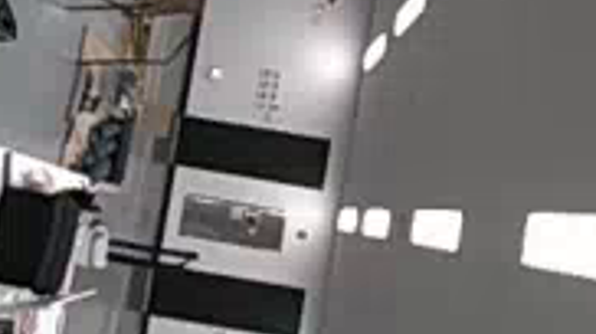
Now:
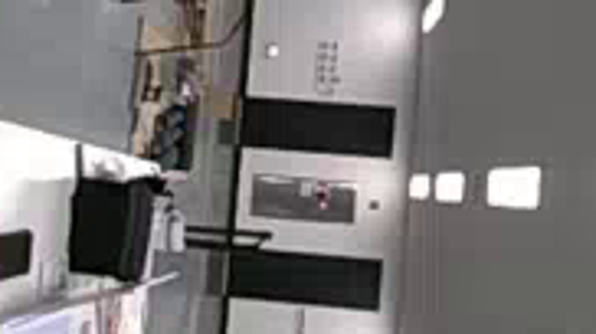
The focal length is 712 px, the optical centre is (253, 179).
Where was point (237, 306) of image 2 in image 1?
[157, 324]
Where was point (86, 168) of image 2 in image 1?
[13, 177]
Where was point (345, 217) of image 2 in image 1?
[272, 244]
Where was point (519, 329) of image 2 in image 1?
out of view
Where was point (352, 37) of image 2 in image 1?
[294, 67]
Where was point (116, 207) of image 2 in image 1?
[39, 220]
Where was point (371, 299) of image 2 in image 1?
[291, 327]
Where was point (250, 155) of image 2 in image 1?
[183, 174]
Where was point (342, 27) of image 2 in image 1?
[286, 57]
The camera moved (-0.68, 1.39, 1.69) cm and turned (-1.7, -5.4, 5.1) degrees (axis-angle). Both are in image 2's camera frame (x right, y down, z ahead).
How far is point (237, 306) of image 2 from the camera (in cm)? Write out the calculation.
Match in image 1: (157, 324)
Lens distortion: small
With the camera's turn undone = (157, 324) rotated by (1.7, 5.4, -5.1) degrees = (237, 306)
Disparity in x = 237 − 237 = 0 px, too small to triangulate
Depth ≈ 937.4 cm
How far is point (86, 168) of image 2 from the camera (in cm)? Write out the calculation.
Match in image 1: (13, 177)
Lens distortion: small
With the camera's turn undone = (13, 177) rotated by (1.7, 5.4, -5.1) degrees = (85, 174)
Disparity in y = 174 − 168 = 6 px, too small to triangulate
Depth ≈ 155.4 cm
